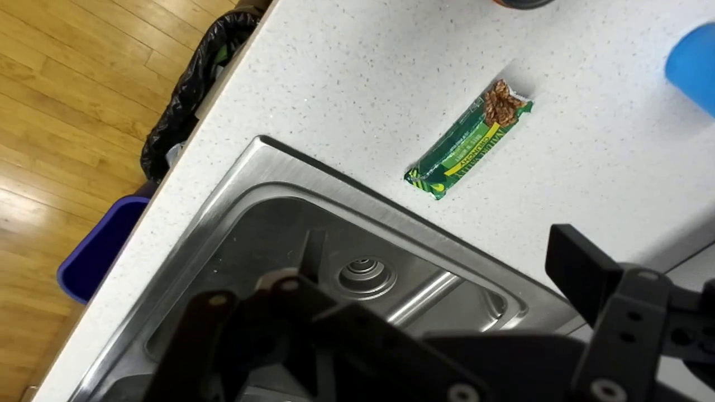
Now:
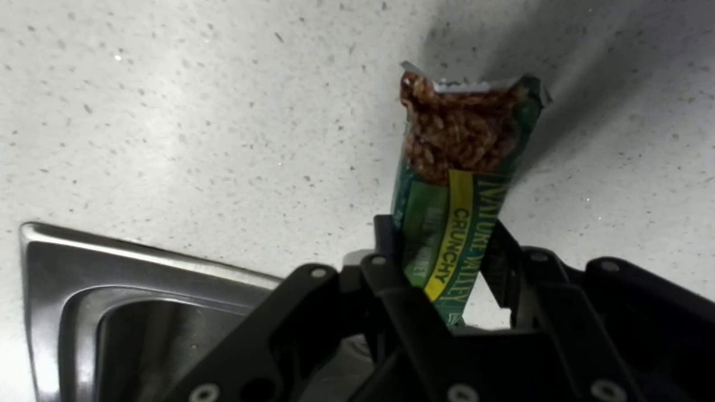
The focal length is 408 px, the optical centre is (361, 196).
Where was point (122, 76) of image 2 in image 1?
[364, 71]
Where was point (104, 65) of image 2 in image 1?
[359, 65]
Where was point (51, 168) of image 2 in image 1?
[298, 107]
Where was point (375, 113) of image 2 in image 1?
[460, 109]
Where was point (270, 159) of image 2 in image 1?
[405, 123]
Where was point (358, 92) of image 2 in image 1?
[458, 99]
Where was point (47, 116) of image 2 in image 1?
[316, 82]
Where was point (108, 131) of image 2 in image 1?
[340, 94]
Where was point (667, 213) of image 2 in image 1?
[561, 180]
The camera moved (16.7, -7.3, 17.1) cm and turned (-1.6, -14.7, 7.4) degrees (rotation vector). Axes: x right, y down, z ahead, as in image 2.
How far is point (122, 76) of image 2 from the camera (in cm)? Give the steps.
Same point in image 1: (364, 71)
Lens distortion: small
With the camera's turn undone = (364, 71) rotated by (1.6, 14.7, -7.4) degrees = (454, 48)
Parallax in x = 454 - 122 = 332 px
Pixels from centre = 454 - 361 = 93 px
Depth = (focal length * move right - pixels from centre * move ahead) / parallax = (408 * 16.7 - 93 * 17.1) / 332 = (6813.6 - 1590.3) / 332 = 5223.3 / 332 = 15.7 cm
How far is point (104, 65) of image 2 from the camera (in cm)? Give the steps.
Same point in image 1: (359, 65)
Lens distortion: small
With the camera's turn undone = (359, 65) rotated by (1.6, 14.7, -7.4) degrees = (447, 43)
Parallax in x = 447 - 104 = 343 px
Pixels from centre = 447 - 361 = 86 px
Depth = (focal length * move right - pixels from centre * move ahead) / parallax = (408 * 16.7 - 86 * 17.1) / 343 = (6813.6 - 1470.6) / 343 = 5343 / 343 = 15.6 cm
